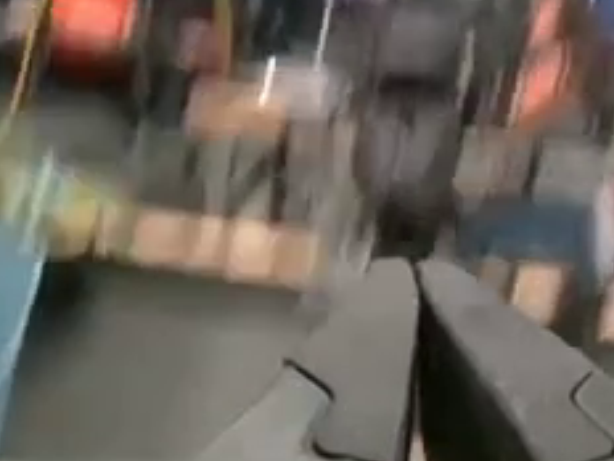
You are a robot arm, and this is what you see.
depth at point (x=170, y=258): 78.8 centimetres
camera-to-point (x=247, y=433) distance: 6.6 centimetres
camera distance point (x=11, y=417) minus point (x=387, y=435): 43.5 centimetres
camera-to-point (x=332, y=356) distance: 7.8 centimetres
